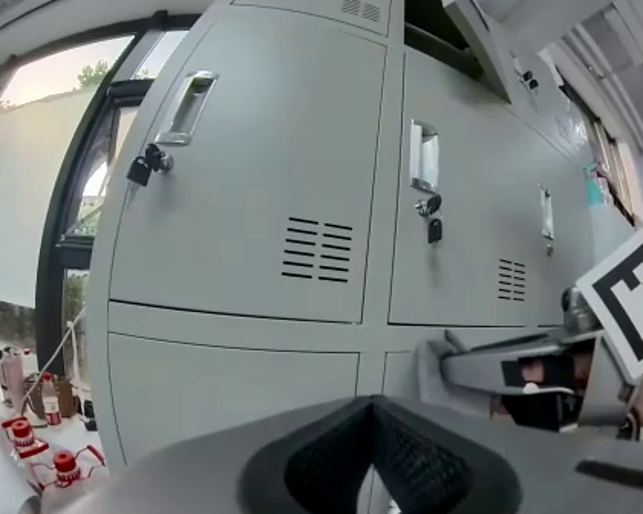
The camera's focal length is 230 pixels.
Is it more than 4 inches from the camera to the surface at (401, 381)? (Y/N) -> Y
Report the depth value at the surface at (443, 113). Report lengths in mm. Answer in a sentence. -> The range from the camera to the surface at (443, 113) is 294 millimetres.
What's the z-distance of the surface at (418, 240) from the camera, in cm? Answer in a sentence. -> Along the camera's viewing axis, the surface at (418, 240) is 25.4 centimetres out.
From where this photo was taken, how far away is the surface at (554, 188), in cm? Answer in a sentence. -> The surface at (554, 188) sits 33.2 centimetres from the camera.
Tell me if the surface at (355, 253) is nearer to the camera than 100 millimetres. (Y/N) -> N
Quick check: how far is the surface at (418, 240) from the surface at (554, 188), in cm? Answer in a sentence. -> The actual distance between the surface at (418, 240) and the surface at (554, 188) is close to 40.1 centimetres.
